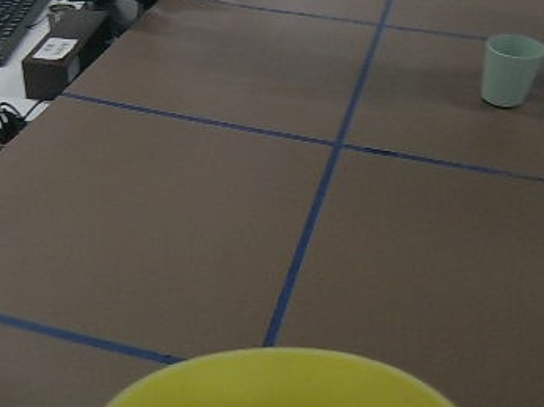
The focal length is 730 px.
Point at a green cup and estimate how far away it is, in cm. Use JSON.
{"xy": [514, 57], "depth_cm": 97.3}
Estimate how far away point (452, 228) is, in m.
0.80
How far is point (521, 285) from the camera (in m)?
0.73
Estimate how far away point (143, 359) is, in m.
0.64
